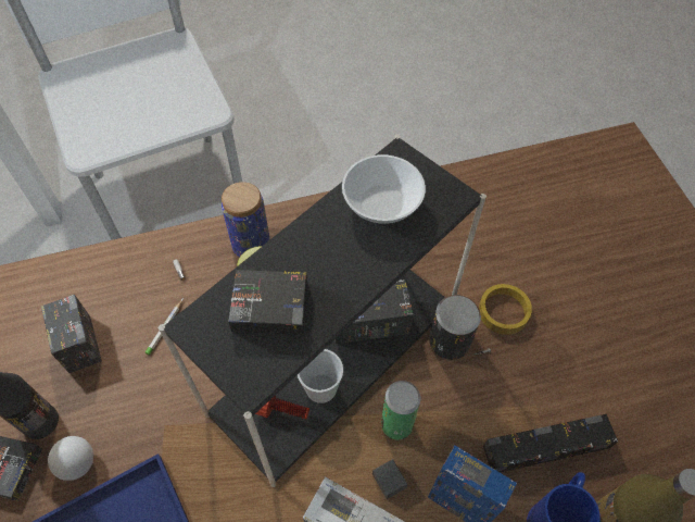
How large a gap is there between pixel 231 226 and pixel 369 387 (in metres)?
0.375

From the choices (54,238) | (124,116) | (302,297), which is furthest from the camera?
(54,238)

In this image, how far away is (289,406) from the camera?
106.8cm

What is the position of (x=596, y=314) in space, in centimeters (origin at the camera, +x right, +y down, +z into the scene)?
(45.7, 9.9, 121.3)

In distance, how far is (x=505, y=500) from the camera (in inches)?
34.25

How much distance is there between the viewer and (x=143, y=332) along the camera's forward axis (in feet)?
3.901

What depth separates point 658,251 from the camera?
128.7 centimetres

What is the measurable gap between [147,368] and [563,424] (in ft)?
2.319

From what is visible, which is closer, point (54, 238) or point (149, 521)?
point (149, 521)

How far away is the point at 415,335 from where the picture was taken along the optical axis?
1.171 metres

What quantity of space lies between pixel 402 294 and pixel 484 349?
0.186 meters

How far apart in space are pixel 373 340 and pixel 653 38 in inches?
81.35

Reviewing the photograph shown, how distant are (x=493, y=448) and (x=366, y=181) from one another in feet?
1.537

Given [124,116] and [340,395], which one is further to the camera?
[124,116]

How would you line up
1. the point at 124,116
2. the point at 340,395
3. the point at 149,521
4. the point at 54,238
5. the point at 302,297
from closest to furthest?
the point at 302,297, the point at 149,521, the point at 340,395, the point at 124,116, the point at 54,238

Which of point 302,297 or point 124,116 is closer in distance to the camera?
point 302,297

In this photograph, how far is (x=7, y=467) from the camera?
3.387ft

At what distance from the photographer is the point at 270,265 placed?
0.875 m

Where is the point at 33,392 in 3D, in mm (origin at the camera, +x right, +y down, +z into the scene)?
(-486, 202, 1016)

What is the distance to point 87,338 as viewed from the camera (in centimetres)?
110.3

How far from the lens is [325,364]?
1099 millimetres

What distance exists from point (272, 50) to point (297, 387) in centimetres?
174.6

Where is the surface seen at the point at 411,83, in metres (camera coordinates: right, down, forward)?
(0.234, -0.654, 2.432)
